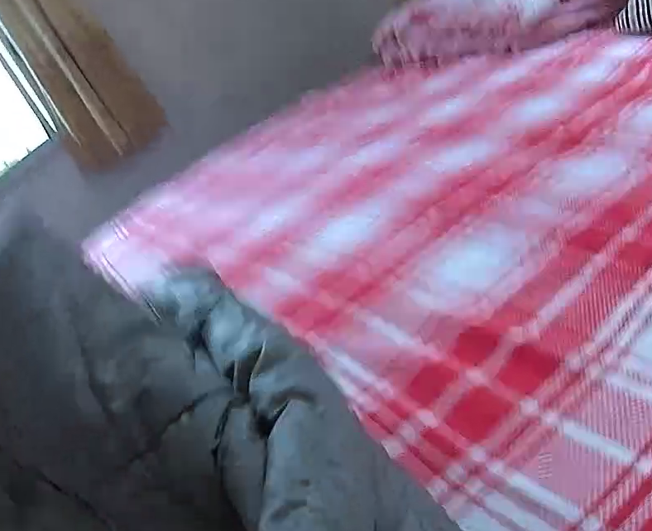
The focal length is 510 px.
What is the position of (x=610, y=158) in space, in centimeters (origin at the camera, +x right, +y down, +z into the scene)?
(26.9, -11.9, 43.4)

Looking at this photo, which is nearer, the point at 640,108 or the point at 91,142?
the point at 640,108

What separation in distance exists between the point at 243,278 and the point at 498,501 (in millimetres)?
390

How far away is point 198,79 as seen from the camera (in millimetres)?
2082

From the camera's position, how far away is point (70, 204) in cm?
195.8

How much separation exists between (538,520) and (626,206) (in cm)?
27.6

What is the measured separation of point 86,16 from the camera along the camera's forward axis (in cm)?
176.0

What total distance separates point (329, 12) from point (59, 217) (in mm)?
1527

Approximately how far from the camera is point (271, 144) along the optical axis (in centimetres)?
116.3

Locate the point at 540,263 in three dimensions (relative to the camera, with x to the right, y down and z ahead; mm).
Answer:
(152, -8, 343)

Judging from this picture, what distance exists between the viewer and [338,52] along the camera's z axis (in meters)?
2.32

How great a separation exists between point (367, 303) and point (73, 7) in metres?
2.03

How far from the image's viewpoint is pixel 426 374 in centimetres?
29.9

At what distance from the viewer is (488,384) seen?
269 millimetres

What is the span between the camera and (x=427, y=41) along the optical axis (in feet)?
3.80

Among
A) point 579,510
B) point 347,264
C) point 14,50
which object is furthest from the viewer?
point 14,50

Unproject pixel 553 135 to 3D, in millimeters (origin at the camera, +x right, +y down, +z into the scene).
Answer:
(255, -162, 535)

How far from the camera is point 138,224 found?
3.747ft

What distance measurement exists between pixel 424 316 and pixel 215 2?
215.9cm

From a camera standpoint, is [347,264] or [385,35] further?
[385,35]

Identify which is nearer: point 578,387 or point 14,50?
point 578,387

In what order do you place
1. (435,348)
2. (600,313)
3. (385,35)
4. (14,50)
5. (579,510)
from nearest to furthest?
(579,510), (600,313), (435,348), (385,35), (14,50)

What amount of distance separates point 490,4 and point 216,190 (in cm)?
73.5
